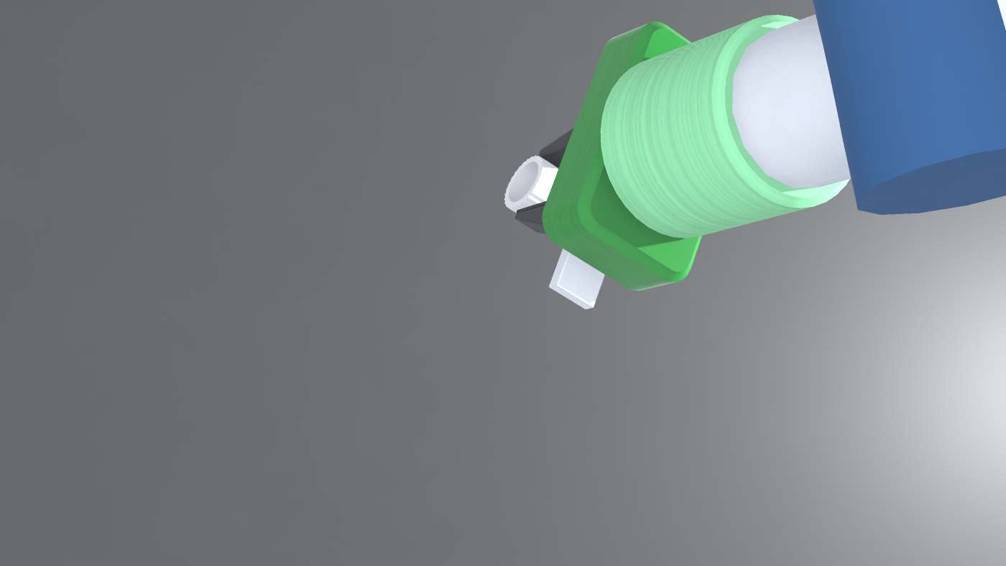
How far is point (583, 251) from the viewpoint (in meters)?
0.777

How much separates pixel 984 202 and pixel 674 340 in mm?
193

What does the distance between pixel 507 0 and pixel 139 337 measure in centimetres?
28.2

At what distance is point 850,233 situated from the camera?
120.8 cm

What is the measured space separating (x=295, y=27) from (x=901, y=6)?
2.088 ft

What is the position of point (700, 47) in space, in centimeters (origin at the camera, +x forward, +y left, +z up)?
(73.0, -6.7, 7.9)

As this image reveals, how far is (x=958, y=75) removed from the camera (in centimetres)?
62.8

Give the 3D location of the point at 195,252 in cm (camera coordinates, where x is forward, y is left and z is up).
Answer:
(119.5, 17.0, 1.7)

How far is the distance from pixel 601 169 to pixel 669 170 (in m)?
0.036

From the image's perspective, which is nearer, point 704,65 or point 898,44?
point 898,44

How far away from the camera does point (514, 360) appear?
118.7cm

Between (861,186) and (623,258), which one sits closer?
(861,186)

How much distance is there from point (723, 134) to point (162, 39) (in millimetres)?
585

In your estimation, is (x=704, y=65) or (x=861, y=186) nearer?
(x=861, y=186)

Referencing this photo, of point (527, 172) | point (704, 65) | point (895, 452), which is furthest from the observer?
point (895, 452)

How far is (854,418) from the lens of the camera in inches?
46.69

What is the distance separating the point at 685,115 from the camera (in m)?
0.720

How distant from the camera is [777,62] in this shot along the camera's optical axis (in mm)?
692

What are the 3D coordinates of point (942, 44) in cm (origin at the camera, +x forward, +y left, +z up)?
(63.0, -12.8, 7.0)

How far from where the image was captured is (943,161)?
2.054ft

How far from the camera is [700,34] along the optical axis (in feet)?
4.039

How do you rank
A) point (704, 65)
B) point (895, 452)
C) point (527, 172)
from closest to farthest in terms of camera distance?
point (704, 65) < point (527, 172) < point (895, 452)

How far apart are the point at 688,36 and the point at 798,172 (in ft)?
1.761
